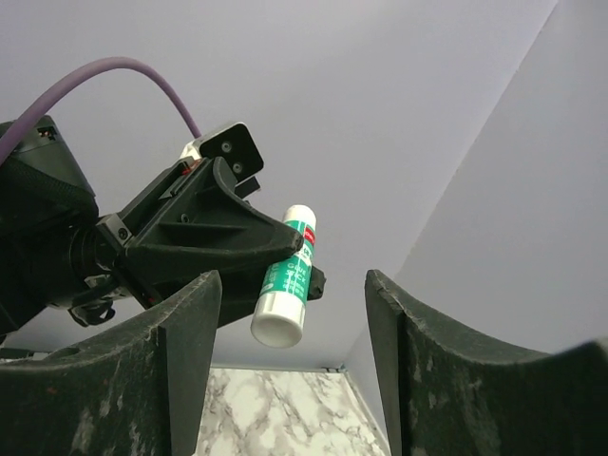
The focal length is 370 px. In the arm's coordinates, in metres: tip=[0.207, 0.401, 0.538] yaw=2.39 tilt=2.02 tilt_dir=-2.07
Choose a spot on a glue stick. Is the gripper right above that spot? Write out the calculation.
Glue stick: pixel (277, 323)
Going straight down, the gripper lands at: (292, 279)
Offset right in the picture ≈ -0.001 m
Offset up in the picture ≈ -0.018 m
Picture right, in the arm's axes = (cos(yaw), sin(yaw)) = (cos(2.39), sin(2.39)) = (-0.731, 0.683)
Picture up, in the arm's axes = (-sin(yaw), cos(yaw)) = (-0.683, -0.731)
Move = offset right · picture right + offset up · picture up = -0.001 · (-0.731, 0.683) + (-0.018) · (-0.683, -0.731) = (0.013, 0.012) m
Goal = tip + move = (0.207, 0.401) + (0.013, 0.012) = (0.220, 0.413) m
Distance to move = √(0.013² + 0.012²) = 0.018 m
Lined up (within 0.02 m)? 0.018 < 0.02, so yes
